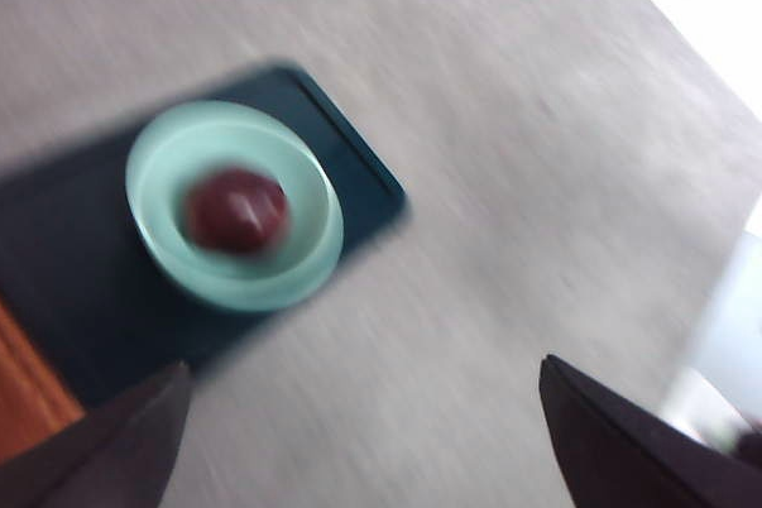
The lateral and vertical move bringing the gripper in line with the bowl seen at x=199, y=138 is 0.108 m to the left and 0.002 m up.
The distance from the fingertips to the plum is 0.244 m.
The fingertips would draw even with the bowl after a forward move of 0.258 m.
